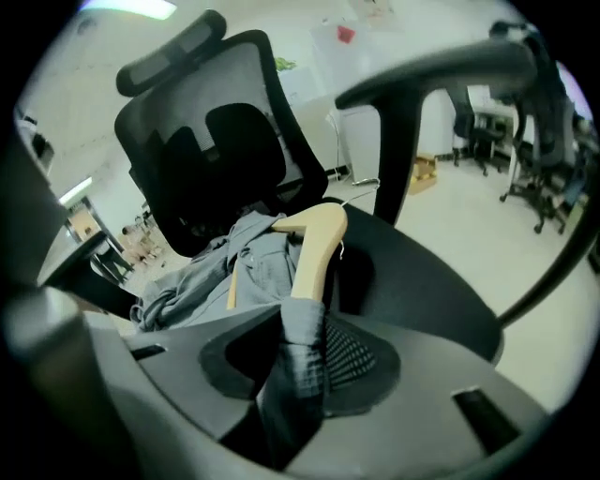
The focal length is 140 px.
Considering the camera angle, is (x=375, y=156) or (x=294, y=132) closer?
(x=294, y=132)

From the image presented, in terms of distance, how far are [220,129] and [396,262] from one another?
42.9cm

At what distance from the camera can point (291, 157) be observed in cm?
32.9

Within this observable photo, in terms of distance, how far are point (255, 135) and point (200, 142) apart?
0.14 metres

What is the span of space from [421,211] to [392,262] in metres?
1.05

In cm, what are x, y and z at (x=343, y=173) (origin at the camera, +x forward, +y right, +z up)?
(179.5, 59.2, 87.5)

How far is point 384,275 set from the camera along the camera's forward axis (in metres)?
0.15

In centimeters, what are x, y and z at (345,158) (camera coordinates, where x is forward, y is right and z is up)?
(165.1, 58.6, 102.5)

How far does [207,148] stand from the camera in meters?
0.27

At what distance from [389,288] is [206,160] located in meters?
0.43

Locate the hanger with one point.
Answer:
(319,245)

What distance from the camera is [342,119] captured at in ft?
3.33

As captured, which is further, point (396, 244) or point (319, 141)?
point (319, 141)

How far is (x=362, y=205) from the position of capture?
1.11 m

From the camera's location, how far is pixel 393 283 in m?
0.14

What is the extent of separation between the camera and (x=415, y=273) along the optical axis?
136 mm

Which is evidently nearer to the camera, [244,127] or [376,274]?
[376,274]

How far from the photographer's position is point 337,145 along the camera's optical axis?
157.0 centimetres
